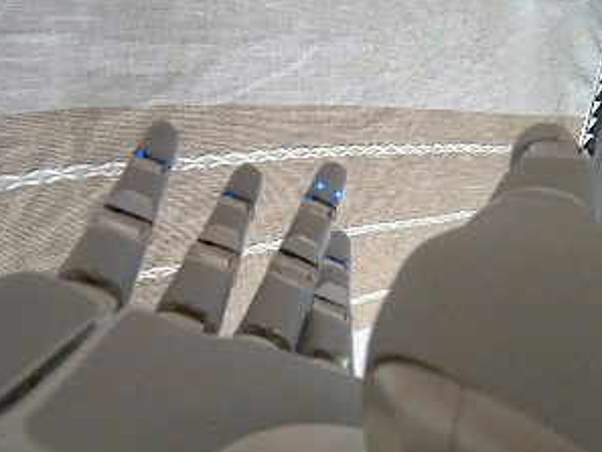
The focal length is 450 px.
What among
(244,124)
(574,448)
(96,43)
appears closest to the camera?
(574,448)

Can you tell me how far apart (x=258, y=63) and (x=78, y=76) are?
0.571 feet

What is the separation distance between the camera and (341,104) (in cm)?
56.2

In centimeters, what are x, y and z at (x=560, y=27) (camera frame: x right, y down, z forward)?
(44.9, -31.6, 75.8)

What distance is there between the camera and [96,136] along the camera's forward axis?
0.431 m

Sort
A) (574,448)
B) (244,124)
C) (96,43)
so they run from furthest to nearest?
1. (244,124)
2. (96,43)
3. (574,448)

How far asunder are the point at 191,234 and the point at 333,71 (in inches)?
9.57

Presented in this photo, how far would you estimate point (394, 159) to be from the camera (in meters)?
0.638

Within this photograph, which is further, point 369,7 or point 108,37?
point 369,7

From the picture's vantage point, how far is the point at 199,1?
0.438m

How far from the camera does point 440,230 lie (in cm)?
74.3

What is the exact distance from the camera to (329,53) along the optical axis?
531mm

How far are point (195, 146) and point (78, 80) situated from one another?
0.118m

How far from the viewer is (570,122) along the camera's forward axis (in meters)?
0.861

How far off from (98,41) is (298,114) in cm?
21.7

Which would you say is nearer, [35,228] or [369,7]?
[35,228]

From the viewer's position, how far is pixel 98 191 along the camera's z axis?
17.60 inches

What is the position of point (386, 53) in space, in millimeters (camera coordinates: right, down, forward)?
(111, -205, 576)

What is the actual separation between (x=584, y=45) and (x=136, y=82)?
800 mm

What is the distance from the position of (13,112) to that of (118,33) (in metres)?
0.108

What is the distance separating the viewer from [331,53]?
532 millimetres

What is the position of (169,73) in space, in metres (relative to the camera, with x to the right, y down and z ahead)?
(-0.126, -0.136, 0.443)
